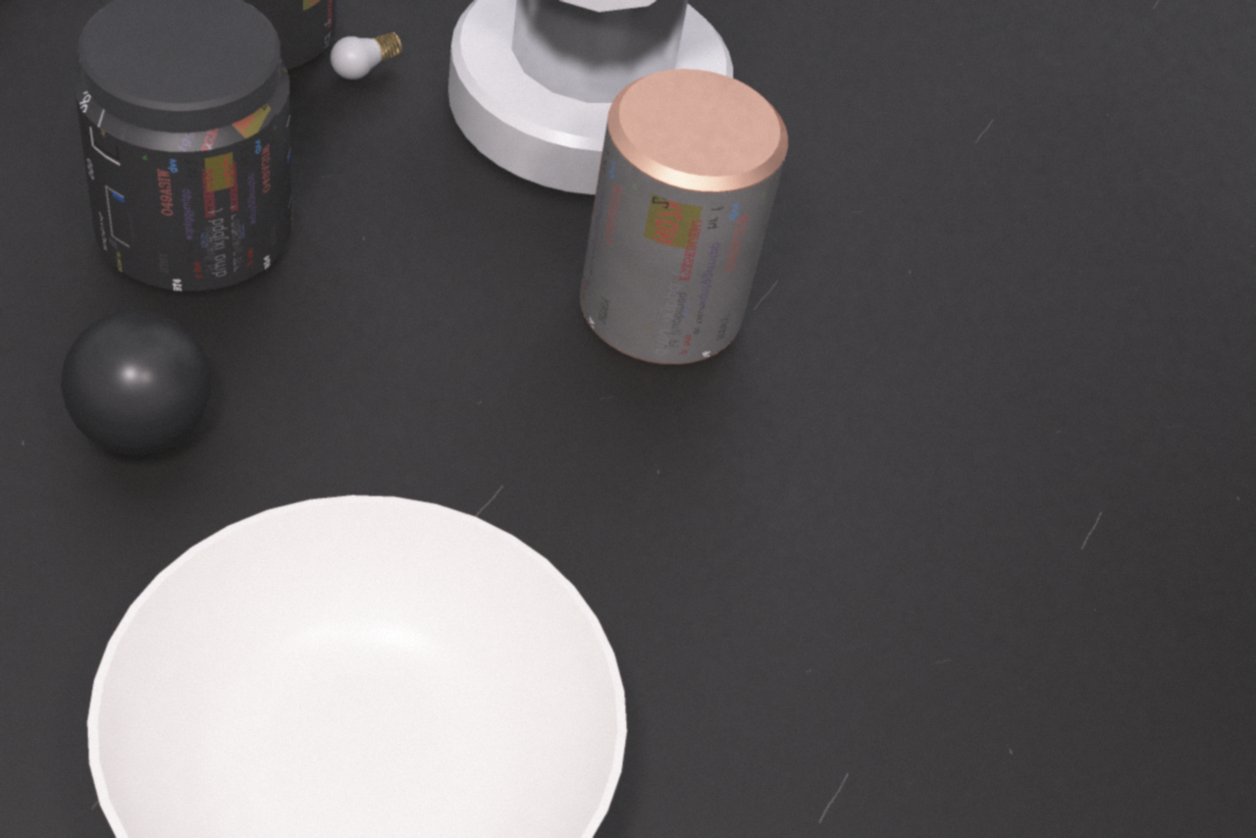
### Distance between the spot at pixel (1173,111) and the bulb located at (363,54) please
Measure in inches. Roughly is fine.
17 inches

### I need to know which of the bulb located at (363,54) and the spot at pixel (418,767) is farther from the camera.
The bulb located at (363,54)

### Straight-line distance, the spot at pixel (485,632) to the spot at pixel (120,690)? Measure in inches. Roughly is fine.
5 inches

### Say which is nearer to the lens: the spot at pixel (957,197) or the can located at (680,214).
The can located at (680,214)

